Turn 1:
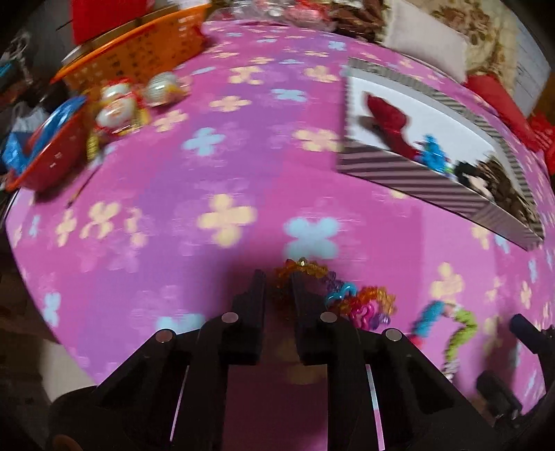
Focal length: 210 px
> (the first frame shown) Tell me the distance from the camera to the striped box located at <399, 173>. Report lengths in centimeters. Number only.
14.3
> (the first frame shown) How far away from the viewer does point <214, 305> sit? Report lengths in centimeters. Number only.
12.2
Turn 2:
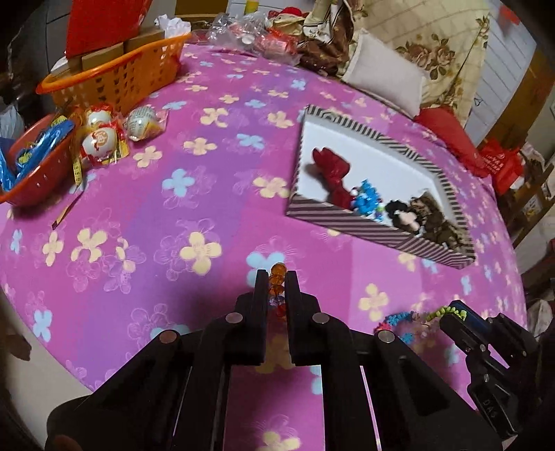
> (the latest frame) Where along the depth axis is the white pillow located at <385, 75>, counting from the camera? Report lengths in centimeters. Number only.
68.5
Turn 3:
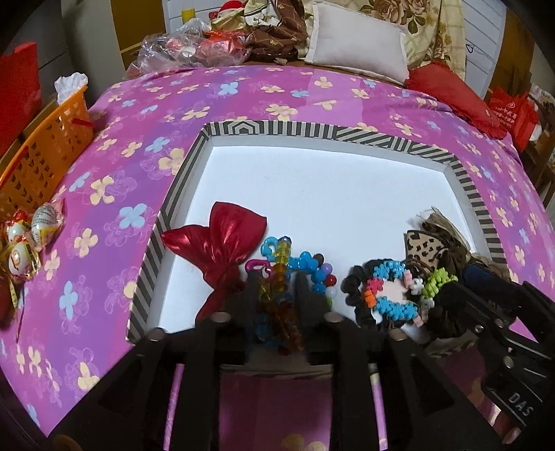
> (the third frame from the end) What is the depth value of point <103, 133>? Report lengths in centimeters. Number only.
17.6
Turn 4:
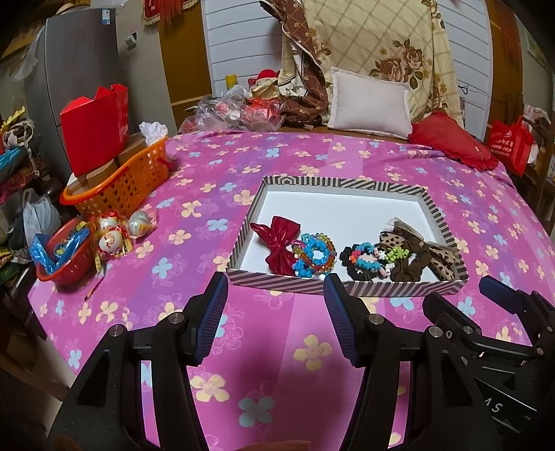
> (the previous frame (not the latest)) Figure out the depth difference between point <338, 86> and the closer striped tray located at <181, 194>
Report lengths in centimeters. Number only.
19.3
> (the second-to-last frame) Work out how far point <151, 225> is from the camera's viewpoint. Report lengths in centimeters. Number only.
18.5
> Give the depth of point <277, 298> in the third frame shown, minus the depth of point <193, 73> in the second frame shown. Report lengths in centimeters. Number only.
-27.4
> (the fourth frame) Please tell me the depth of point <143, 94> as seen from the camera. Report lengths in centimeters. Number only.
111.9
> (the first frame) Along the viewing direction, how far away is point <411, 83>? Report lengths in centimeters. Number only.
22.7
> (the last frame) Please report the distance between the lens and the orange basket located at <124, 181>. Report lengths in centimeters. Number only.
37.9
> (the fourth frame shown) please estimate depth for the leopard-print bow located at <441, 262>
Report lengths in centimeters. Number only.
24.2
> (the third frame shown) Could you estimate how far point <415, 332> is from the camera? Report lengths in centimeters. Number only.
12.6
